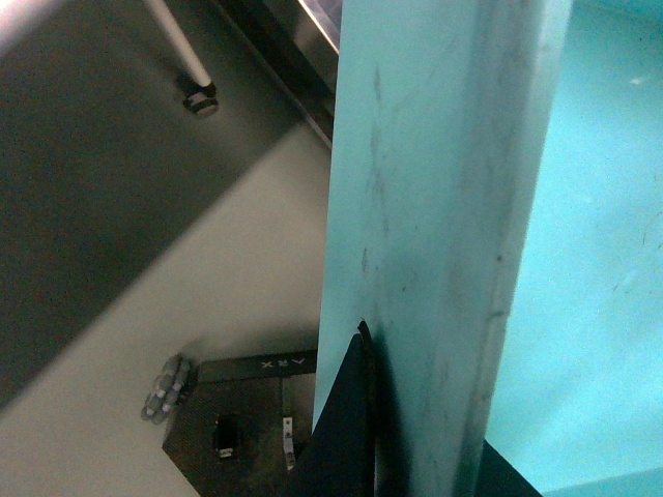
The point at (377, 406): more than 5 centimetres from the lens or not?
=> Yes.
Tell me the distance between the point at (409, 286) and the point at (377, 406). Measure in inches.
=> Just about 0.9 inches.
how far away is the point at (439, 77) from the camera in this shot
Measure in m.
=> About 0.062 metres.
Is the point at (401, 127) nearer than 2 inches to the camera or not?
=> No.
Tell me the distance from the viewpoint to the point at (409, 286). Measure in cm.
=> 7.1 centimetres or so.
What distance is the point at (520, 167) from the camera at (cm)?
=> It's about 4.9 centimetres away.
